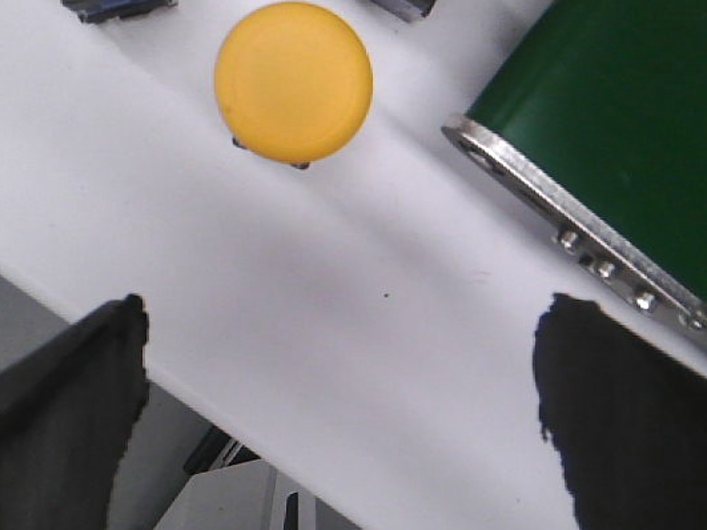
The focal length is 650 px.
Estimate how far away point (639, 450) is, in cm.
8.7
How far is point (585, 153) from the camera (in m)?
0.169
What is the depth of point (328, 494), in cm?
24.2
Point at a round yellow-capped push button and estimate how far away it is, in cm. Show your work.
Pixel: (293, 69)
Opposite edges: (268, 5), (319, 158)
Size in the image = √((319 − 268)² + (158 − 5)²) = 161 px
Actual size ≈ 3.8 cm
Depth = focal length × actual size ÷ size in the image = 650 × 3.8 ÷ 161 = 15.3 cm
